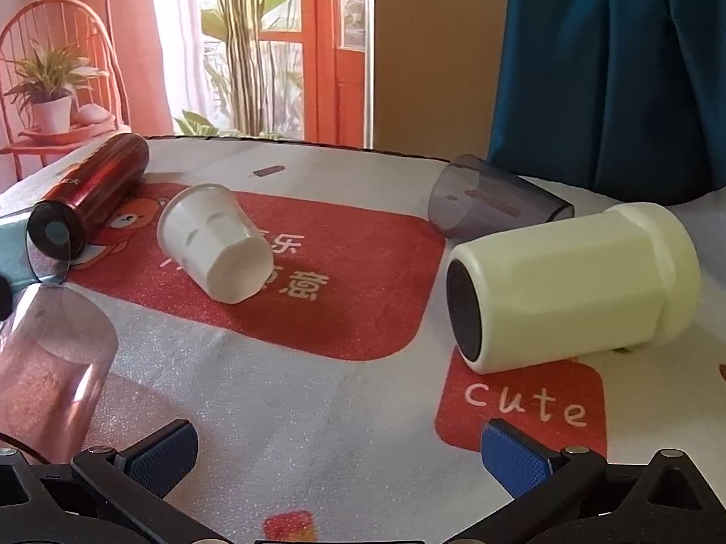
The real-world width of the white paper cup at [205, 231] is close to 0.053 m.
